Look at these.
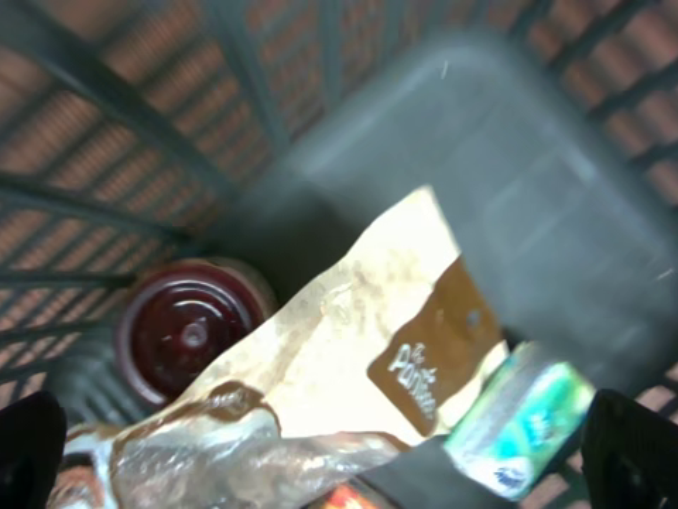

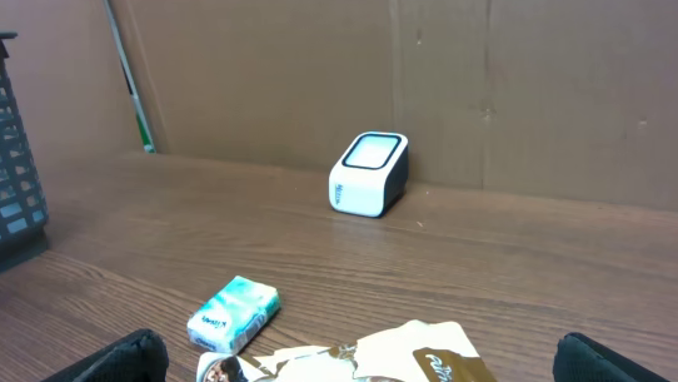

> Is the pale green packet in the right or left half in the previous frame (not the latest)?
right
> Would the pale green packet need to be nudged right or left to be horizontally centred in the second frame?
right
